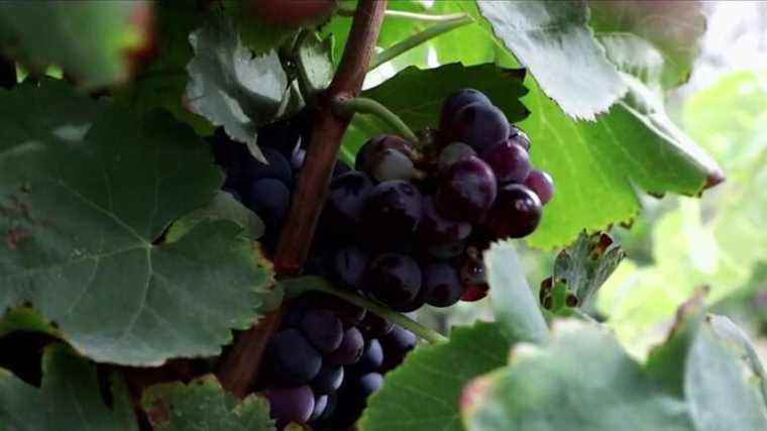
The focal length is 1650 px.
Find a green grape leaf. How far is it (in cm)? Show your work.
Pixel: (609, 162)
Opposite edges: (536, 166), (701, 149)
Size in the image = √((701 - 536)² + (166 - 149)²) = 166 px
True size ≈ 5.4 cm
Distance = focal length · true size / size in the image = 1650 · 5.4 / 166 = 53.7 cm
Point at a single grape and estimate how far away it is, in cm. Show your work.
Pixel: (392, 212)
Opposite edges: (372, 243), (410, 183)
Size in the image = √((410 - 372)² + (243 - 183)²) = 71 px
True size ≈ 1.8 cm
Distance = focal length · true size / size in the image = 1650 · 1.8 / 71 = 41.8 cm
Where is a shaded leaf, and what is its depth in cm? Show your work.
Pixel: (235, 83)
Opposite edges: (201, 28), (263, 158)
Size in the image = √((263 - 201)² + (158 - 28)²) = 144 px
True size ≈ 3.8 cm
Distance = focal length · true size / size in the image = 1650 · 3.8 / 144 = 43.5 cm
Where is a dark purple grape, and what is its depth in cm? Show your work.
Pixel: (466, 190)
Opposite edges: (449, 217), (484, 163)
Size in the image = √((484 - 449)² + (217 - 163)²) = 64 px
True size ≈ 1.7 cm
Distance = focal length · true size / size in the image = 1650 · 1.7 / 64 = 43.8 cm
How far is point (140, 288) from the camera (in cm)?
41.5
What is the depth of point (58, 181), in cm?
41.4
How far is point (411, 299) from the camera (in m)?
0.43
